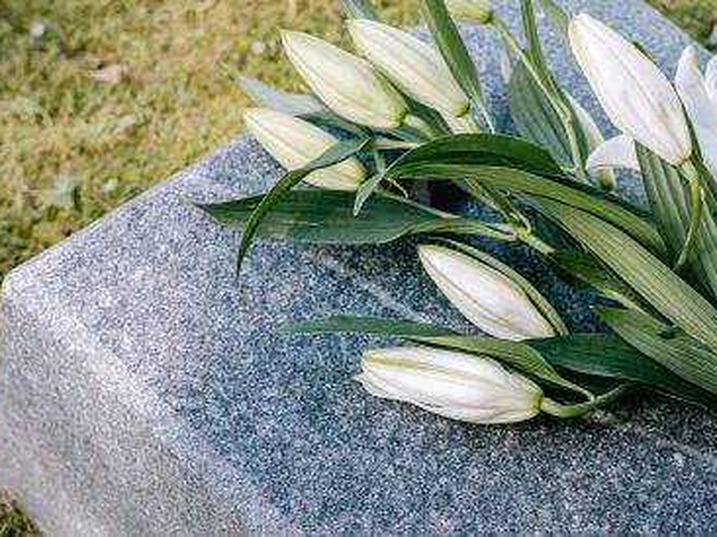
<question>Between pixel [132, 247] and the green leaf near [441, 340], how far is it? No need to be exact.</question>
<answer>10 inches</answer>
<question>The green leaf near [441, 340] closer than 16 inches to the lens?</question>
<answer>no</answer>
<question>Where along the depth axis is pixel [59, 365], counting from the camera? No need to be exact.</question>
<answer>44 inches</answer>
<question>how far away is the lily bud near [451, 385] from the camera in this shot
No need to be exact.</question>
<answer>39 inches</answer>
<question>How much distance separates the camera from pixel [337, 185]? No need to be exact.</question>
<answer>43 inches</answer>
